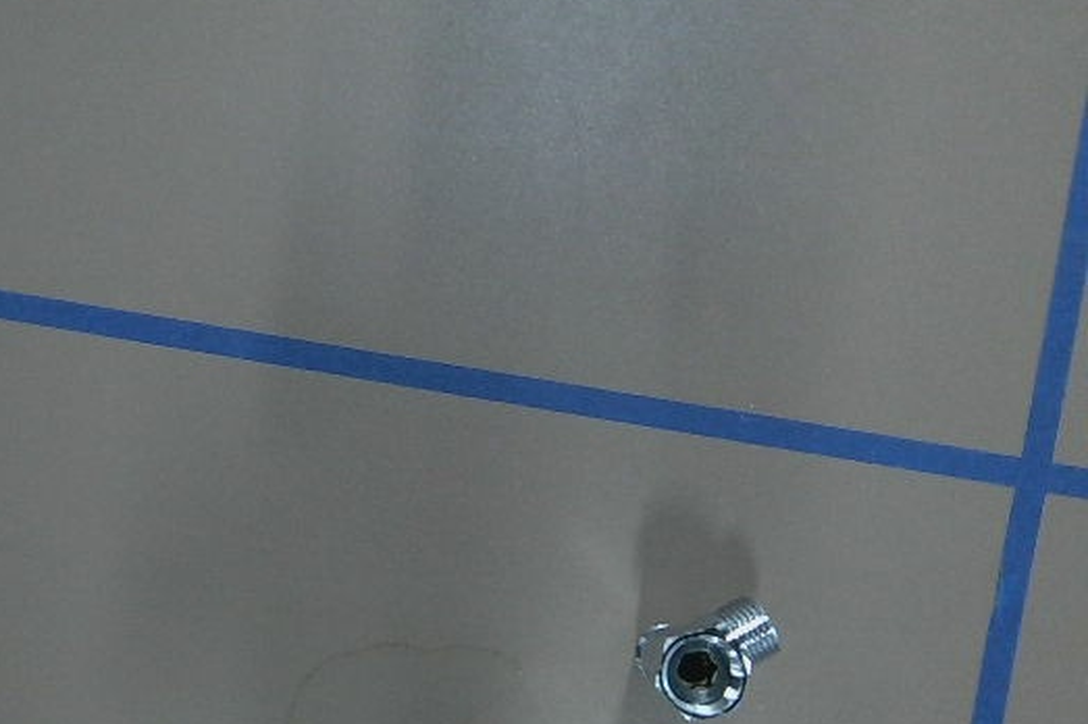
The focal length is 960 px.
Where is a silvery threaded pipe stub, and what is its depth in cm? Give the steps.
Pixel: (697, 662)
Edge pixels: (698, 620), (727, 711)
Apparent size = sqrt((727 - 698)^2 + (711 - 620)^2) = 96 px
True size ≈ 2.6 cm
Distance from the camera = focal length * true size / apparent size = 960 * 2.6 / 96 = 26.0 cm
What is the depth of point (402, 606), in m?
0.330
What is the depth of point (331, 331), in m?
0.332
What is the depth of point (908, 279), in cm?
31.6
